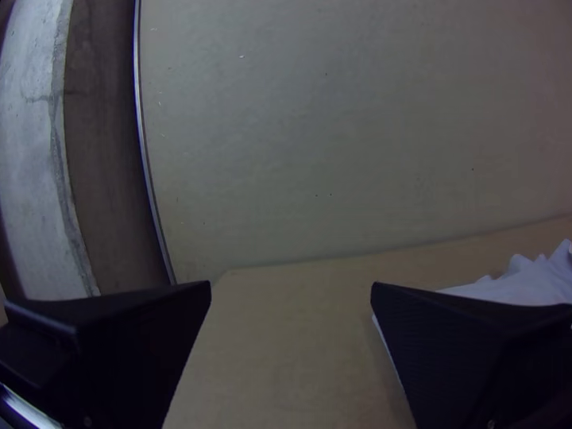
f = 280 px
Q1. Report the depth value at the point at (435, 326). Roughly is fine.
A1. Maybe 61 mm.

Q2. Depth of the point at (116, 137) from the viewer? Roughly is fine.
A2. About 539 mm.

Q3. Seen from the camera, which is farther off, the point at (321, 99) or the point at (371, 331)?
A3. The point at (321, 99) is the more distant one.

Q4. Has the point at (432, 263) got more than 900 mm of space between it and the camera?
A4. No.

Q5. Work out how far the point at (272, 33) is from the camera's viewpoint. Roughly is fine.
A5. 508 mm, roughly.

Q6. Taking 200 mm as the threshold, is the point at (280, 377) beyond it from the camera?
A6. Yes.

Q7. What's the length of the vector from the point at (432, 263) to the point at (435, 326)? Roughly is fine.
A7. 419 mm or so.

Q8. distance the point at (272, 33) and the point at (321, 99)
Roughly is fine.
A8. 193 mm or so.

